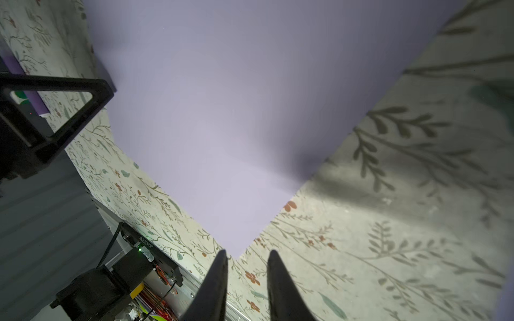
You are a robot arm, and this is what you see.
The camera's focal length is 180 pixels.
How far is the paper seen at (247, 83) from my fingertips? (in inches)
Answer: 3.4
